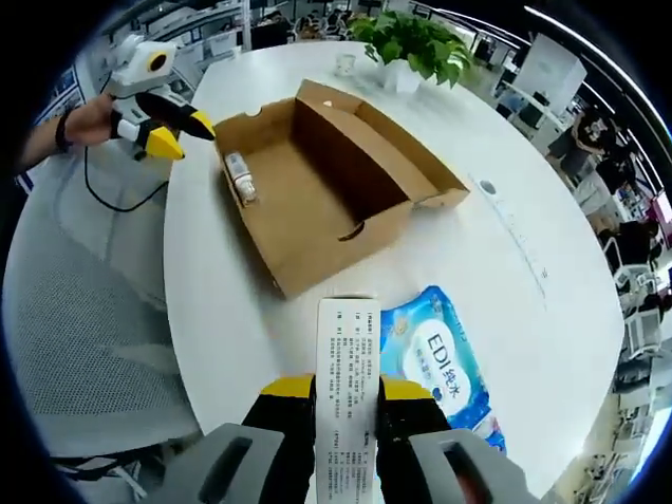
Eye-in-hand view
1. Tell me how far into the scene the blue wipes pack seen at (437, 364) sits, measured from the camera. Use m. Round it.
0.18 metres
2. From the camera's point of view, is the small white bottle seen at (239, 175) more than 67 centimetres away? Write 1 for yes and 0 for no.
0
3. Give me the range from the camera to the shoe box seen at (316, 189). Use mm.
324 millimetres
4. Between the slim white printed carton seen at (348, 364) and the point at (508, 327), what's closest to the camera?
The slim white printed carton seen at (348, 364)
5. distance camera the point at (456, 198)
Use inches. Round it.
11 inches
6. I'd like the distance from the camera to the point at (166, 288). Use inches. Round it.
10 inches
